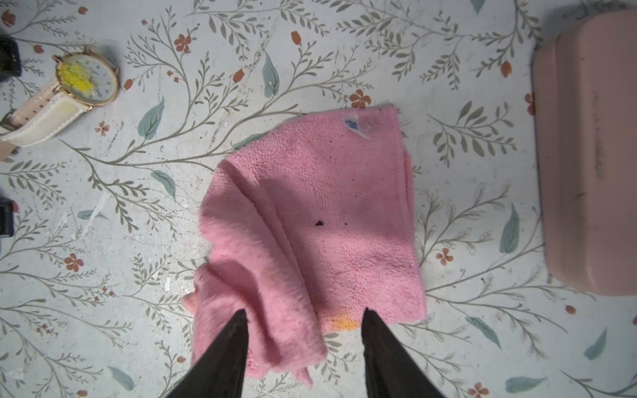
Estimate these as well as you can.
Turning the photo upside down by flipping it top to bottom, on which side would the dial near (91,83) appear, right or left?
Left
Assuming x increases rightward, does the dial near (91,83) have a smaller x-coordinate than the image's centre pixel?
Yes
